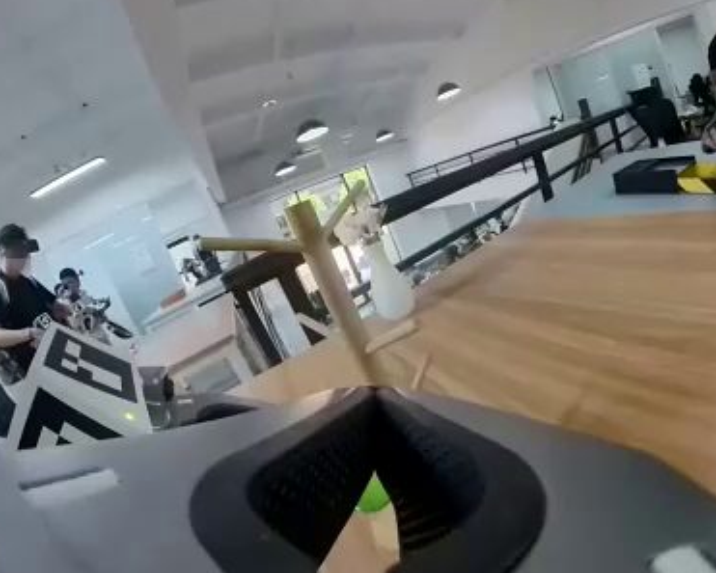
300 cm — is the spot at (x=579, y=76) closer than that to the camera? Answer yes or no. No
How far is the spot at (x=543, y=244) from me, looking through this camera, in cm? ~77.2 cm
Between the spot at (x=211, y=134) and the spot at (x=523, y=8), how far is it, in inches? ~257.0 in
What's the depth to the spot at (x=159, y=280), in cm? ~450.1 cm
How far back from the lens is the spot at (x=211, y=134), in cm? ~483.6 cm
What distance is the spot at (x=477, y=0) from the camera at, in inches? ~142.9 in
